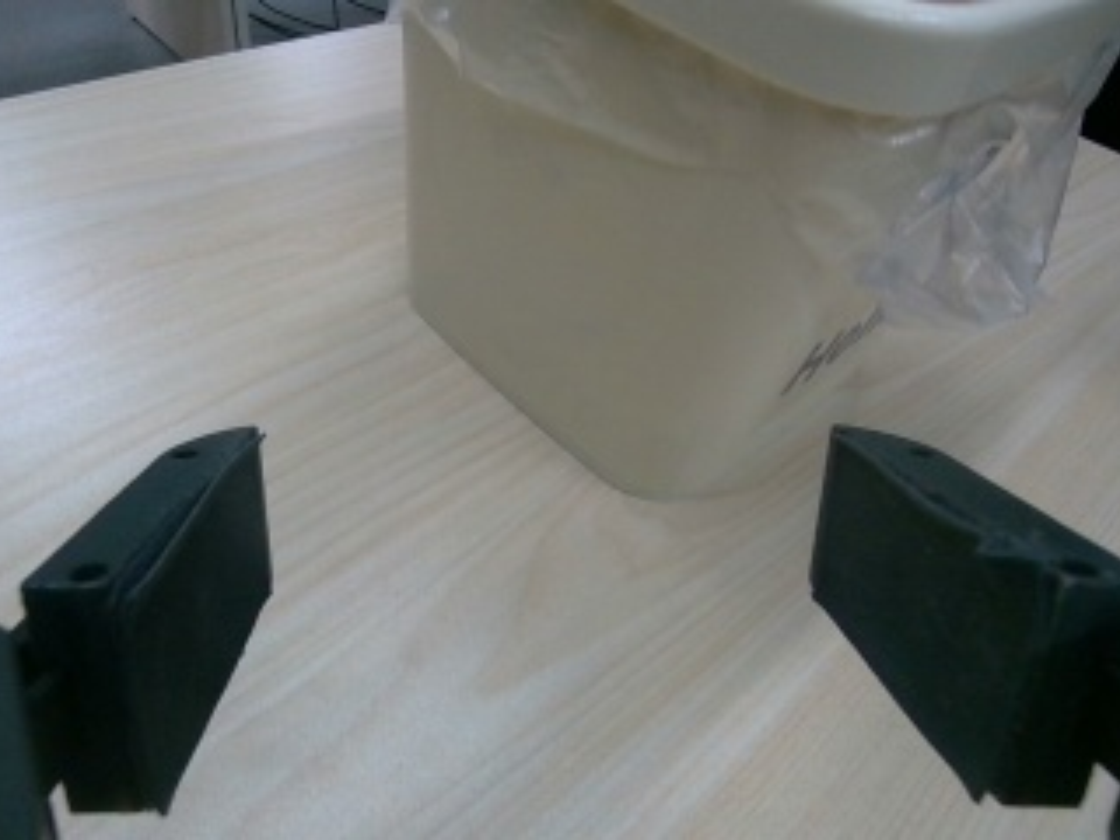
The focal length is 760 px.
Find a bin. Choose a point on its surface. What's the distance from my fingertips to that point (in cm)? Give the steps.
Where the fingertips would meet: pixel (551, 471), depth ~ 11.4 cm
Bin: pixel (729, 180), depth ~ 15.5 cm
Ahead = object depth - fingertip depth = 15.5 - 11.4 = 4.1 cm
Right of the fingertips ~ 4.0 cm
Down from the fingertips ~ -5.7 cm
Distance = sqrt(ahead**2 + right**2 + down**2) = sqrt(4.1**2 + 4.0**2 + (-5.7)**2) = 8.1 cm
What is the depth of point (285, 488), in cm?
22.6
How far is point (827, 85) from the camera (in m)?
0.13
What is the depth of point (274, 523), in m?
0.22
